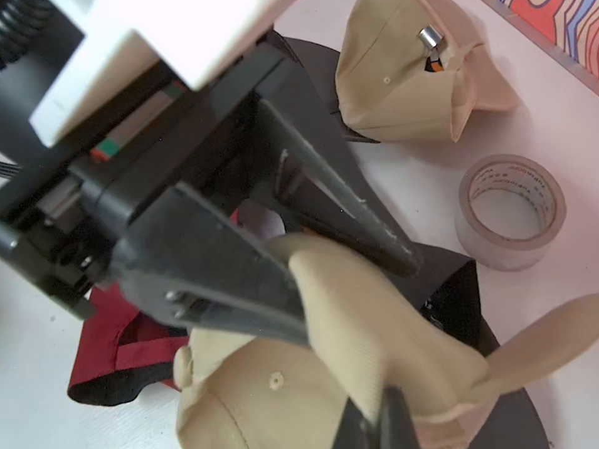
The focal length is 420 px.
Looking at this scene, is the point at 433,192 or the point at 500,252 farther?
the point at 433,192

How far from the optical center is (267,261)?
0.129 m

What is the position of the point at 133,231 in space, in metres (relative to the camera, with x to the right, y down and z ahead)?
(-0.043, 0.001, 0.125)

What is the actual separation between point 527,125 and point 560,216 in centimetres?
14.8

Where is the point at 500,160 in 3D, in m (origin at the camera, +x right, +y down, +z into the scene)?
(0.202, -0.059, 0.390)

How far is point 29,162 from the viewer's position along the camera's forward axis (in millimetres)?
127

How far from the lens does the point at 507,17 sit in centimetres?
55.1

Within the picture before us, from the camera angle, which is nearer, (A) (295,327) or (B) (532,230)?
(A) (295,327)

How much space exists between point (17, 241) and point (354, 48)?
1.390 feet

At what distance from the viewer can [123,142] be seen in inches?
5.11

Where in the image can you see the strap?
[547, 338]

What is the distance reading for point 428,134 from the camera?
0.375 metres

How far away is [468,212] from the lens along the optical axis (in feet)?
1.223

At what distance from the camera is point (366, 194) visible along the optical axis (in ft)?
0.486

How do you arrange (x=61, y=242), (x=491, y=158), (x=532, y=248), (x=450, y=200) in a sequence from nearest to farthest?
(x=61, y=242) < (x=532, y=248) < (x=491, y=158) < (x=450, y=200)

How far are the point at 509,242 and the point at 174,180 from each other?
315 mm

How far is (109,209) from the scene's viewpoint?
126mm

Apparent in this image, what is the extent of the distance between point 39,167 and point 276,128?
0.219 feet
